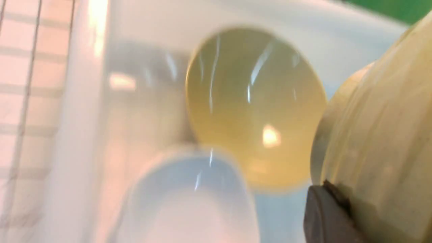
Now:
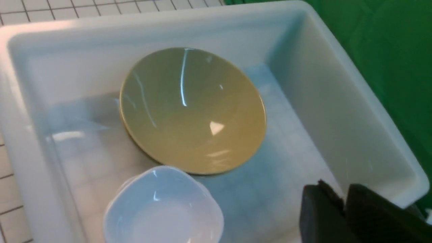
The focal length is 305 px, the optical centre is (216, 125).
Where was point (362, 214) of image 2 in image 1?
on the gripper
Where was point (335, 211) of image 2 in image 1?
on the gripper
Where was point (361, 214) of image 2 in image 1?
on the gripper
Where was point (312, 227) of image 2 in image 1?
on the gripper
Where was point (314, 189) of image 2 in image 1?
on the gripper
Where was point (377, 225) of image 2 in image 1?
on the gripper
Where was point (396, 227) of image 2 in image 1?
on the gripper
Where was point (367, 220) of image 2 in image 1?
on the gripper
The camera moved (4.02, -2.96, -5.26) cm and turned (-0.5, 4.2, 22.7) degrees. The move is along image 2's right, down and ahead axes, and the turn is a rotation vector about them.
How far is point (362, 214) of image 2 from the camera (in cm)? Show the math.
Same point in image 1: it moves with the camera, so can't triangulate
Estimated depth ≈ 10.9 cm
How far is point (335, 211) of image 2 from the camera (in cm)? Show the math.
Same point in image 1: it moves with the camera, so can't triangulate
Estimated depth ≈ 9.7 cm
